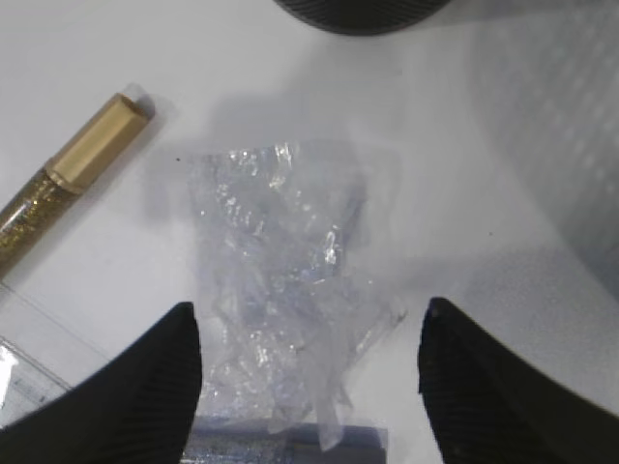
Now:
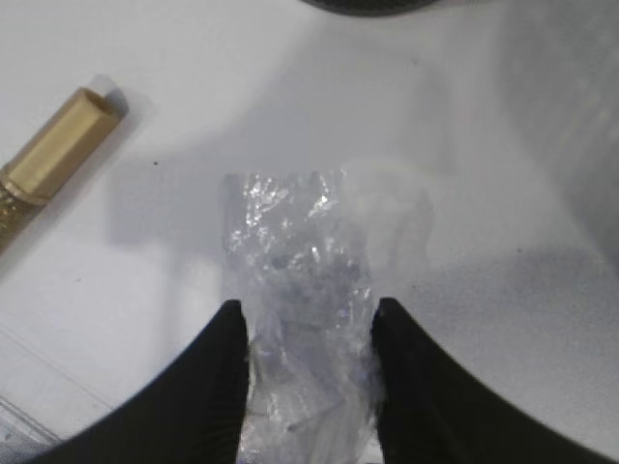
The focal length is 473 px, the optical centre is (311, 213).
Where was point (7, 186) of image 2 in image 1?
[52, 176]
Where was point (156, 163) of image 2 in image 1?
[178, 159]
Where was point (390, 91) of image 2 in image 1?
[377, 97]
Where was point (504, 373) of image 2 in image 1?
hidden
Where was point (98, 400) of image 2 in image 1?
hidden
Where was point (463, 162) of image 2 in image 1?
[440, 157]
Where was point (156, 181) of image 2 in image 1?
[177, 174]
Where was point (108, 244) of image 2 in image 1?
[135, 228]
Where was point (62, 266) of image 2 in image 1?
[94, 248]
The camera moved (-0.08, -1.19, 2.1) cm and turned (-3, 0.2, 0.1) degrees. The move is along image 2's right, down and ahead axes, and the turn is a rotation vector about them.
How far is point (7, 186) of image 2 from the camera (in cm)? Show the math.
Same point in image 1: (52, 176)
Lens distortion: small
With the camera's turn undone = (52, 176) rotated by (3, -0.2, -0.1) degrees = (48, 151)
Parallax in x = 48 - 7 = 41 px
Pixels from centre = 48 - 311 = -263 px
Depth = (focal length * move right - pixels from centre * move ahead) / parallax = (473 * (-0.08) - (-263) * 2.1) / 41 = (-37.84 - (-552.3)) / 41 = 514.46 / 41 = 12.5 cm
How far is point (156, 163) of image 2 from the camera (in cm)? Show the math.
Same point in image 1: (178, 159)
Lens distortion: small
With the camera's turn undone = (178, 159) rotated by (3, -0.2, -0.1) degrees = (175, 134)
Parallax in y = 134 - 163 = -29 px
Pixels from centre = 134 - 213 = -79 px
Depth = (focal length * move down - pixels from centre * move ahead) / parallax = (473 * (-1.19) - (-79) * 2.1) / (-29) = (-562.87 - (-165.9)) / (-29) = -396.97 / (-29) = 13.7 cm
